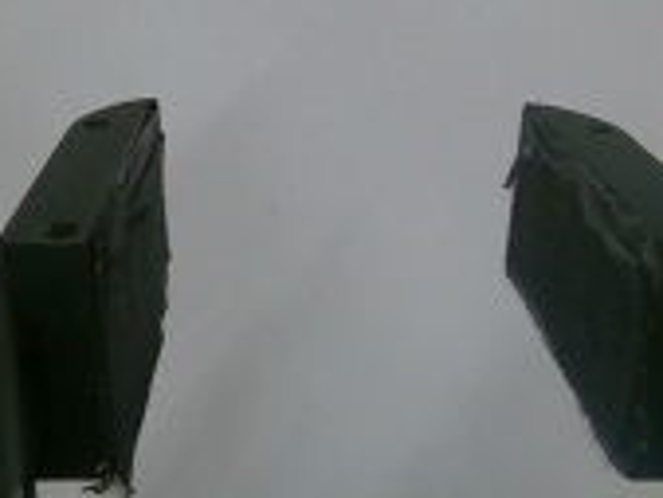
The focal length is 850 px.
What depth does the camera see the point at (457, 460) at? Approximately 6.8in.
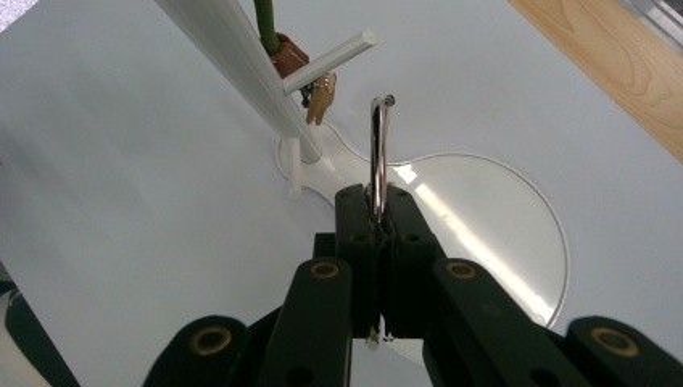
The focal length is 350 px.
What depth does the camera see the point at (293, 308) at? Approximately 2.4in.
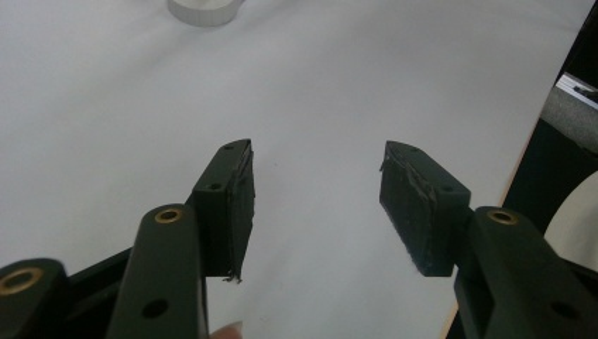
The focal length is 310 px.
What depth does the camera see the point at (490, 163) at? Approximately 9.4in.
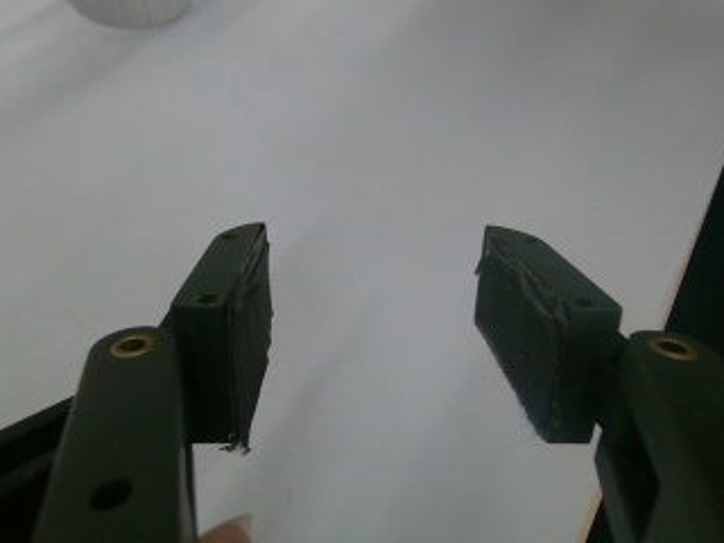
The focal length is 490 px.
What depth does the camera see the point at (645, 154) at? Approximately 9.9in.
